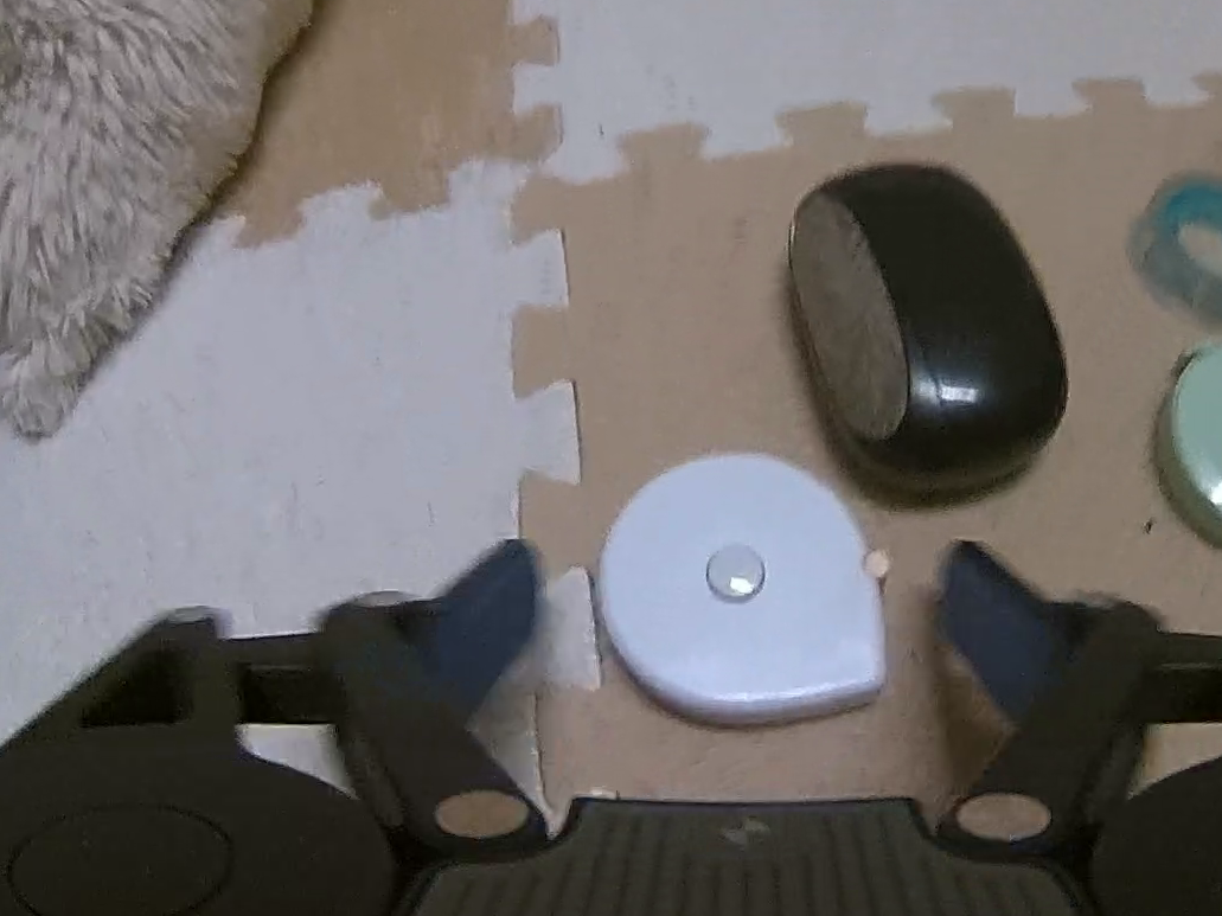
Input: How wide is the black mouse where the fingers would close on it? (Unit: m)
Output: 0.052 m
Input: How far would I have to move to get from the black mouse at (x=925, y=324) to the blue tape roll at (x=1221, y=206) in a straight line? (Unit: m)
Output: 0.110 m
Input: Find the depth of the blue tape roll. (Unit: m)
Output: 0.216 m
